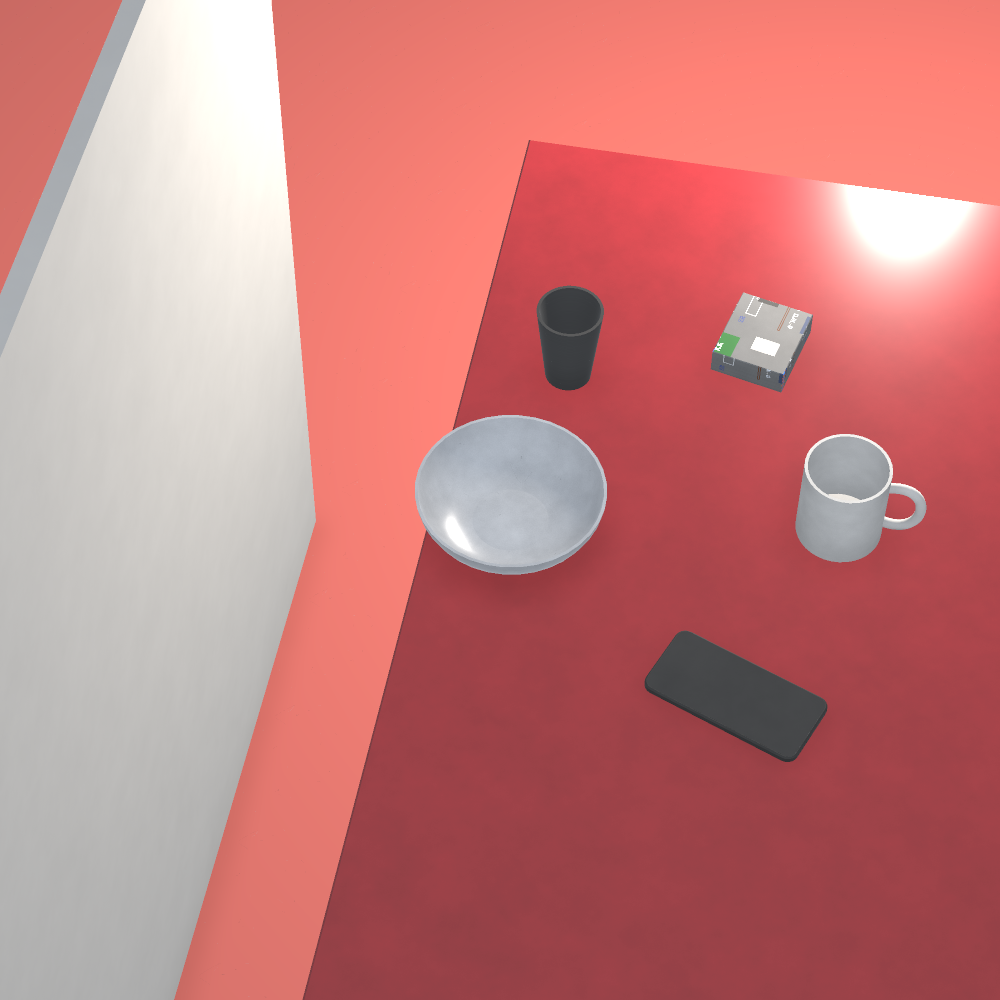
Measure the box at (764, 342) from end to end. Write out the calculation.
Real size ≈ 7.9 cm
Edges: (724, 329), (799, 354)
Apparent size = sqrt((799 - 724)^2 + (354 - 329)^2) = 79 px
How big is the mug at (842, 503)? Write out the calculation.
Real size ≈ 11.4 cm
Edges: (800, 540), (891, 463)
Apparent size = sqrt((891 - 800)^2 + (540 - 463)^2) = 119 px
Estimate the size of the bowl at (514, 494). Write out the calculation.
Real size ≈ 18.1 cm
Edges: (415, 494), (606, 494)
Apparent size = 606 - 415 = 191 px
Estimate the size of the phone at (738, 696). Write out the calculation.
Real size ≈ 15.6 cm
Edges: (660, 656), (811, 734)
Apparent size = sqrt((811 - 660)^2 + (734 - 656)^2) = 170 px
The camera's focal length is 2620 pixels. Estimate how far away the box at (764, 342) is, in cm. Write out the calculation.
Depth = focal length * real size / apparent size = 2620 * 7.9 / 79 = 262.0 cm
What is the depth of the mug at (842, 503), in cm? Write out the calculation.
Depth = focal length * real size / apparent size = 2620 * 11.4 / 119 = 251.0 cm
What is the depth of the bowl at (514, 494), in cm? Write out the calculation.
Depth = focal length * real size / apparent size = 2620 * 18.1 / 191 = 248.3 cm
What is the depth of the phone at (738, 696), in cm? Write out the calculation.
Depth = focal length * real size / apparent size = 2620 * 15.6 / 170 = 240.4 cm
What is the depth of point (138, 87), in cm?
230.5
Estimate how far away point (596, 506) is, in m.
2.487
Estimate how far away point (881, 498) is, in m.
2.428
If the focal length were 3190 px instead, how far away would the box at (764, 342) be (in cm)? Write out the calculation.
Depth = focal length * real size / apparent size = 3190 * 7.9 / 79 = 319.0 cm
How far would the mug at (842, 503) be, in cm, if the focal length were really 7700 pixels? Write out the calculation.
Depth = focal length * real size / apparent size = 7700 * 11.4 / 119 = 737.6 cm
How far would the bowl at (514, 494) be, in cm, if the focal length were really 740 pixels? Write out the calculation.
Depth = focal length * real size / apparent size = 740 * 18.1 / 191 = 70.1 cm
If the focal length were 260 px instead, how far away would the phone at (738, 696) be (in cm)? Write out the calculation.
Depth = focal length * real size / apparent size = 260 * 15.6 / 170 = 23.9 cm
